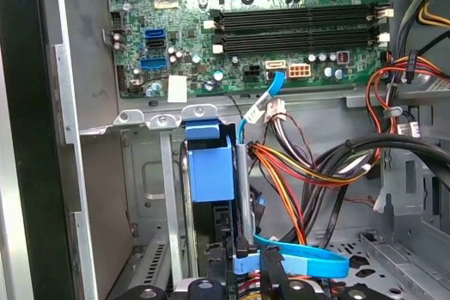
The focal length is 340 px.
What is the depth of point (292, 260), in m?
0.164
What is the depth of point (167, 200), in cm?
17.4
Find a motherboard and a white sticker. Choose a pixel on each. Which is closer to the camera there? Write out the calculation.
Motherboard: at (221, 9), depth ≈ 30.0 cm
White sticker: at (177, 94), depth ≈ 25.1 cm
Comparison: 25.1 < 30.0
Answer: white sticker
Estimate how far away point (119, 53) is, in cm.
30.1
